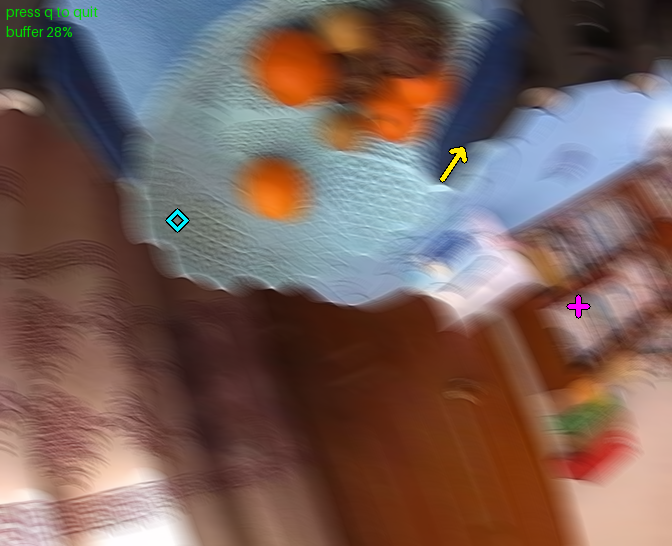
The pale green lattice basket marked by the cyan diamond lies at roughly 0.21 meters from the camera.
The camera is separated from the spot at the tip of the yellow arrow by 0.10 meters.
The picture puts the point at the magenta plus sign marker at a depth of 1.21 meters.
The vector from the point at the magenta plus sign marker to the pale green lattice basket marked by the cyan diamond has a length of 1.38 meters.
